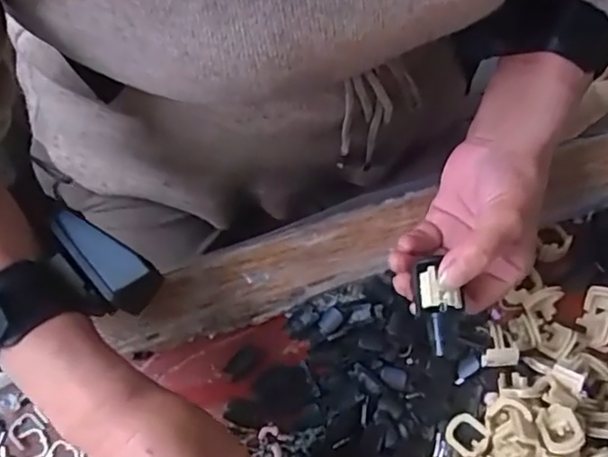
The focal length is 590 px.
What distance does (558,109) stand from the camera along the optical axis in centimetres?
33.2

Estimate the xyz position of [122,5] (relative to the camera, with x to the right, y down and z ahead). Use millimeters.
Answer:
(-72, -89, 233)

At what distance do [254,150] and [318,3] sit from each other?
0.519 ft

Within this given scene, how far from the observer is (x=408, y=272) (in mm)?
327

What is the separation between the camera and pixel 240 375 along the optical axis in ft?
1.24

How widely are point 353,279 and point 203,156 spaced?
13.1 centimetres

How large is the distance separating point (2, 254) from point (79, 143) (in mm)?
191

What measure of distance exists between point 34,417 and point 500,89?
0.35 m

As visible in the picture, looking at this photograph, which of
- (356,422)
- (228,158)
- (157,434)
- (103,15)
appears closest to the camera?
(103,15)

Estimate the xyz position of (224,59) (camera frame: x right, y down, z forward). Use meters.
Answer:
(-0.034, -0.073, 0.253)

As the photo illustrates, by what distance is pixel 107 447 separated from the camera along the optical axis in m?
0.27

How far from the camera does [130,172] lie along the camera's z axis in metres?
0.46

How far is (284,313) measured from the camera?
1.255 ft

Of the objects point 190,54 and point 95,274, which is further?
point 95,274

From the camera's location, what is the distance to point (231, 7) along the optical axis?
236mm

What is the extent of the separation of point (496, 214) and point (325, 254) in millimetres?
115

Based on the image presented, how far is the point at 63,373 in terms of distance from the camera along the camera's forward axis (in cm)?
27.7

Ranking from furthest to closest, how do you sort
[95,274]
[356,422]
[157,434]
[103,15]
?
[356,422], [95,274], [157,434], [103,15]

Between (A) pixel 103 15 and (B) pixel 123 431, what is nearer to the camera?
(A) pixel 103 15

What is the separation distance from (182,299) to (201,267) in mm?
23

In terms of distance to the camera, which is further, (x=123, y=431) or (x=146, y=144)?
(x=146, y=144)

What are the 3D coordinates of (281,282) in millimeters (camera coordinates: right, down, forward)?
(-14, 35, 374)

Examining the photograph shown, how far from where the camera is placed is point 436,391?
0.36 meters
